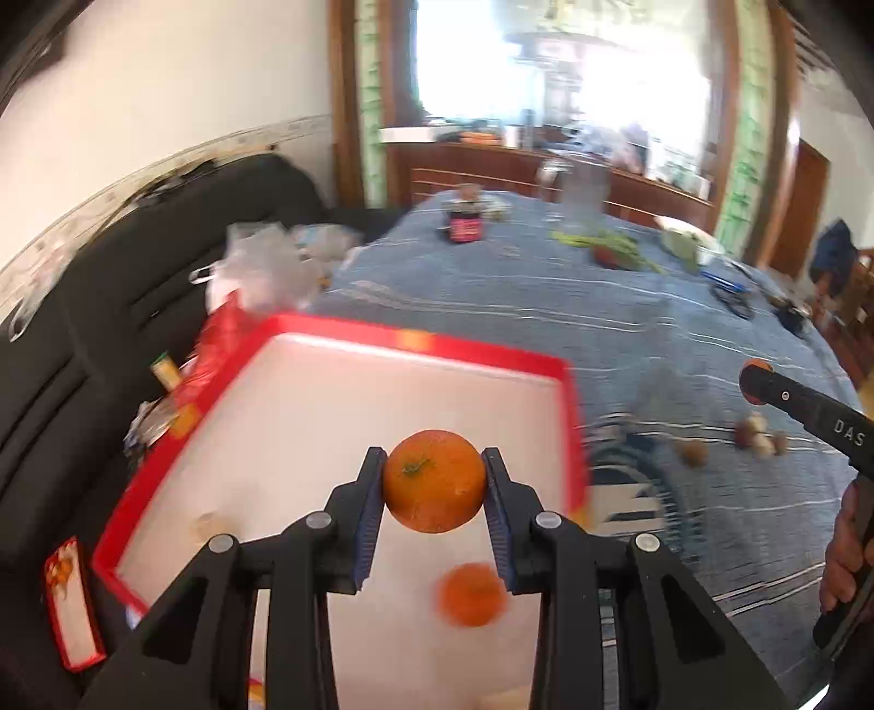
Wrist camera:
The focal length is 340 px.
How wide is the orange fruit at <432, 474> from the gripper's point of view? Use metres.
about 0.032 metres
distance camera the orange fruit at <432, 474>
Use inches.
about 3.9 inches
